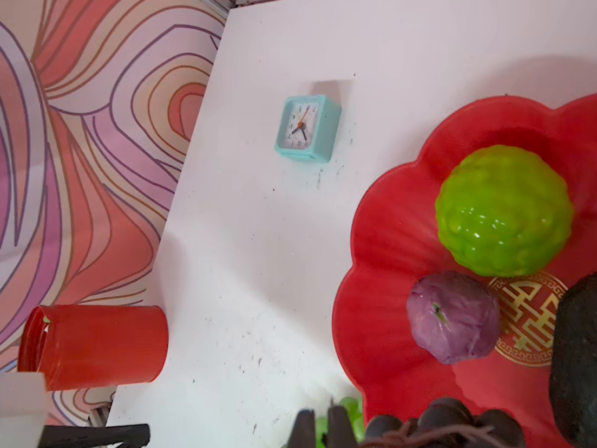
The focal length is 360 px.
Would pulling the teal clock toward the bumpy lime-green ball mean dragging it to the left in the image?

no

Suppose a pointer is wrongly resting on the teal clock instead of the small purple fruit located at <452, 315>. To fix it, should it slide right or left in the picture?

right

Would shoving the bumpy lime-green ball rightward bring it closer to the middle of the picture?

no

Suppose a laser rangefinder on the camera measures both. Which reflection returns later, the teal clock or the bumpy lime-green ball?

the teal clock

